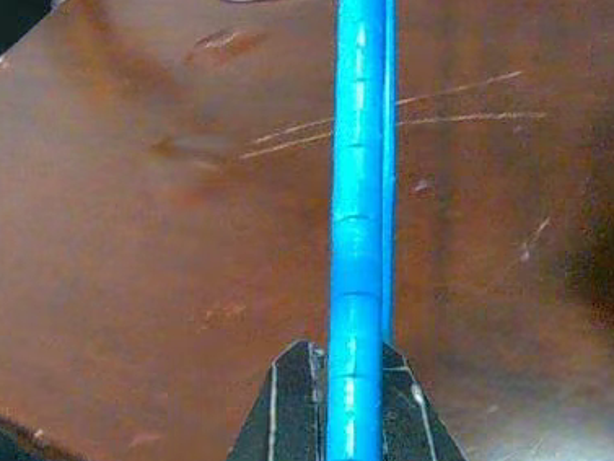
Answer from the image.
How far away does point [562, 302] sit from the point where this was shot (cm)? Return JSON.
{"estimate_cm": 19.8}

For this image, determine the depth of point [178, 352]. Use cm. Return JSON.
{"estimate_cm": 22.3}

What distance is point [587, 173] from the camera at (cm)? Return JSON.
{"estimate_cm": 22.8}

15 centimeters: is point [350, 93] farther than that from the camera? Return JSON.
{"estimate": false}

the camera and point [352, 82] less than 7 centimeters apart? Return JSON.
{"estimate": false}

